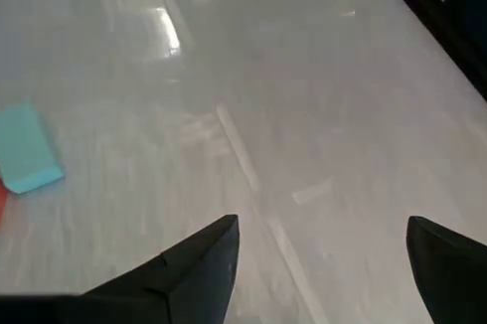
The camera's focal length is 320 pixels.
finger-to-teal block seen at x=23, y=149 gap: 22.0 cm.
